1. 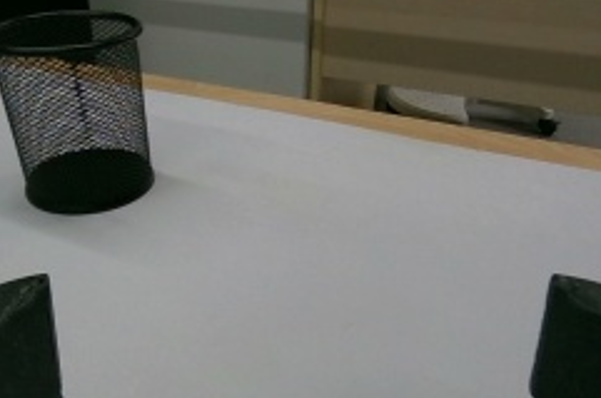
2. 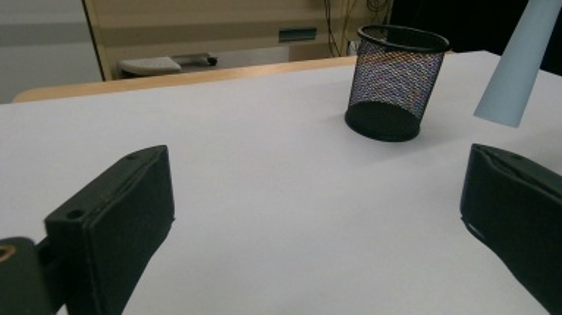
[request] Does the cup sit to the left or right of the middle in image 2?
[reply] right
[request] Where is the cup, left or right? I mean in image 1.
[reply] left
